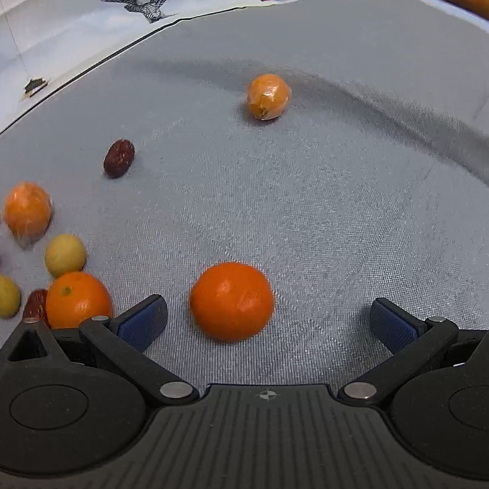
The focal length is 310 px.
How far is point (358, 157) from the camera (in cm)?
21.3
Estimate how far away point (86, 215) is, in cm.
18.6
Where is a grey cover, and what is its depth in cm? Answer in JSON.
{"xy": [412, 175], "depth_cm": 20.2}
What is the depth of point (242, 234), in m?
0.177
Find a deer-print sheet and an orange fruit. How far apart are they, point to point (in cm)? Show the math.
Deer-print sheet: pixel (46, 15), depth ≈ 28.9 cm
Orange fruit: pixel (231, 301), depth ≈ 12.9 cm
Difference in the image plane ≈ 46.5 cm
Depth difference = 28.9 − 12.9 = 16.0 cm
Distance = √(difference in the image plane² + depth difference²) = √(46.5² + 16.0²) = 49.2 cm
